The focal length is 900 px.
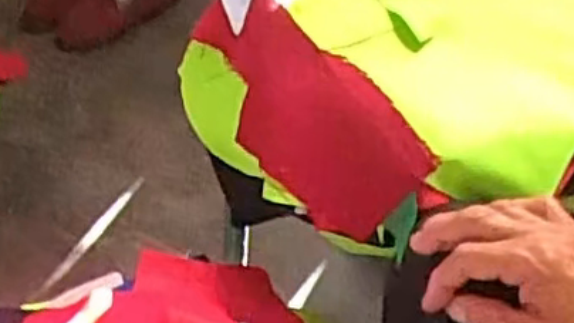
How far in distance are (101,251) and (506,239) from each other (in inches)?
32.17

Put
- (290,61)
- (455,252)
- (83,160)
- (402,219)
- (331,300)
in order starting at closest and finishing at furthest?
(455,252) < (402,219) < (290,61) < (331,300) < (83,160)

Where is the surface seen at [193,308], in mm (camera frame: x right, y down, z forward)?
(-67, 106, 649)

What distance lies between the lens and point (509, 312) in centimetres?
51.1

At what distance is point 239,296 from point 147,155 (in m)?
0.713

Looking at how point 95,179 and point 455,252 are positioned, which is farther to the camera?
point 95,179

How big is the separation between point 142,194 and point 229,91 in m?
0.649

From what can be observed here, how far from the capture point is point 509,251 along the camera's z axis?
493mm

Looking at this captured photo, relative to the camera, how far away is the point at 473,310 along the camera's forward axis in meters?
0.526

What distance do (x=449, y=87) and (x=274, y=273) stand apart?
0.535 meters

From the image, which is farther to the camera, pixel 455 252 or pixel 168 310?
pixel 168 310

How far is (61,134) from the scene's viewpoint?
1343mm

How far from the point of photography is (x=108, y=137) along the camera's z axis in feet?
4.408

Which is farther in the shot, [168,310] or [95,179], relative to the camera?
[95,179]

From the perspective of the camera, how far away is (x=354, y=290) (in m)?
1.100

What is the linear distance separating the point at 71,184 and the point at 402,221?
819 millimetres

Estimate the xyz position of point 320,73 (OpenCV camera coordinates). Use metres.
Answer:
(0.025, -0.068, 0.698)

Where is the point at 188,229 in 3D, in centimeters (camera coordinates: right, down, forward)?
(-14.8, 10.2, 133.8)

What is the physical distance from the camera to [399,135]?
0.644 metres

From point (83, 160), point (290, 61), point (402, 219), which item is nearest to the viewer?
point (402, 219)

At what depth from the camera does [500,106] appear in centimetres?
69.1

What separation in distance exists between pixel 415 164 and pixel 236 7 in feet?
0.820

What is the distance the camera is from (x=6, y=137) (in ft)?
4.512
